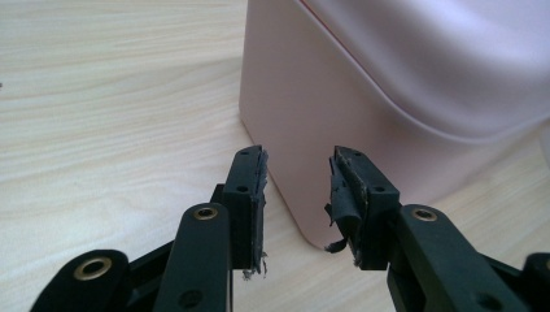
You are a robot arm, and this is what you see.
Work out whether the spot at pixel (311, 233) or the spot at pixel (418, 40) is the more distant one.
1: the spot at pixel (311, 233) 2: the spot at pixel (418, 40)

1

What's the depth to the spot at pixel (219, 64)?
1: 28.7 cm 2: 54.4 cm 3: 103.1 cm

1

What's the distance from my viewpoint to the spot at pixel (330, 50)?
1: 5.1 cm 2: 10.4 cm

2

